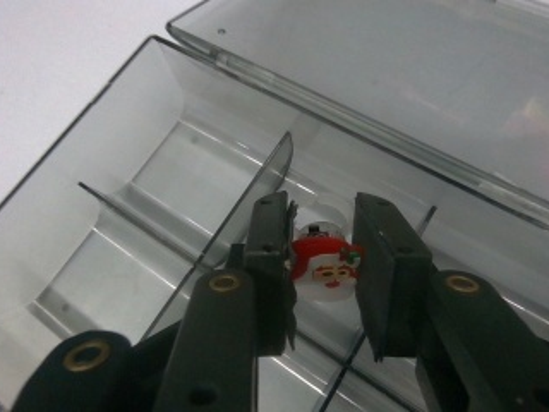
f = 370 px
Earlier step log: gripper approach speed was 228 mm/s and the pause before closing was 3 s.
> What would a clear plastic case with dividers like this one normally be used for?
Sorting and storing small items
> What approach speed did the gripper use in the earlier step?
228 mm/s
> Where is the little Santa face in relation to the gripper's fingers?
The Santa face is between the gripper's two fingers.
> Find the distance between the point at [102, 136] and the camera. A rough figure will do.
6 inches
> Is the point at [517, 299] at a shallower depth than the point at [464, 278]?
no
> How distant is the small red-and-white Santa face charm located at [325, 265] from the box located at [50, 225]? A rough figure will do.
4 inches
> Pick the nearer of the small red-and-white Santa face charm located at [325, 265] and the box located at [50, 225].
the small red-and-white Santa face charm
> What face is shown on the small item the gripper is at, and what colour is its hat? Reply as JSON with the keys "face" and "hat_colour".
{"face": "Santa Claus", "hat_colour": "red"}
